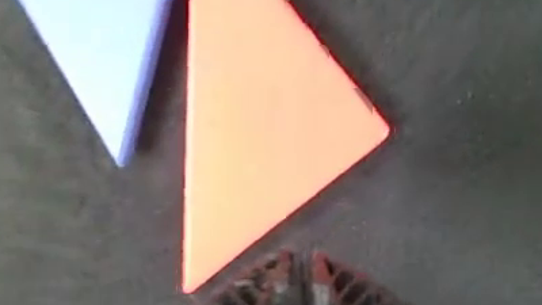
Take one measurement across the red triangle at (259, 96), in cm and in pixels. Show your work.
True size ~ 4.3 cm
Edges: (187, 94), (363, 99)
Apparent size = sqrt((363 - 187)**2 + (99 - 94)**2) = 176 px
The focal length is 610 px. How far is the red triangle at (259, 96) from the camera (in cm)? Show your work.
Depth = focal length * true size / apparent size = 610 * 4.3 / 176 = 14.9 cm
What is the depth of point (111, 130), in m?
0.149
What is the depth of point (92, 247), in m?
0.162
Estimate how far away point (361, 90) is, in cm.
15.0
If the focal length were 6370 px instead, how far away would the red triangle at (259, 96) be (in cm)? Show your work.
Depth = focal length * true size / apparent size = 6370 * 4.3 / 176 = 155.6 cm
